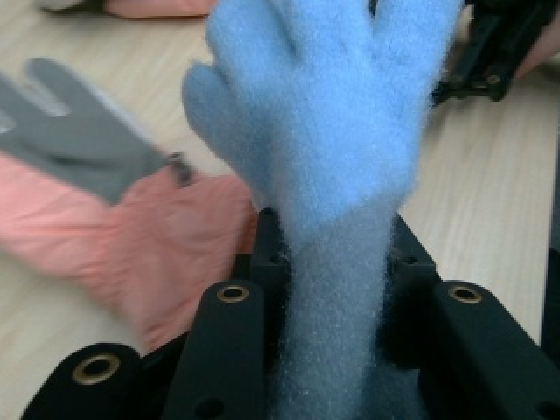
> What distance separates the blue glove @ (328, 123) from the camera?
8.2 cm
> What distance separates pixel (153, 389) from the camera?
6.4 cm
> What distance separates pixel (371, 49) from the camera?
8.7 cm
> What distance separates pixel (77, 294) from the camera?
19.8 cm
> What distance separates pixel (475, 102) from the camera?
29.7 cm
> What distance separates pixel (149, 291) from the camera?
15.7 cm
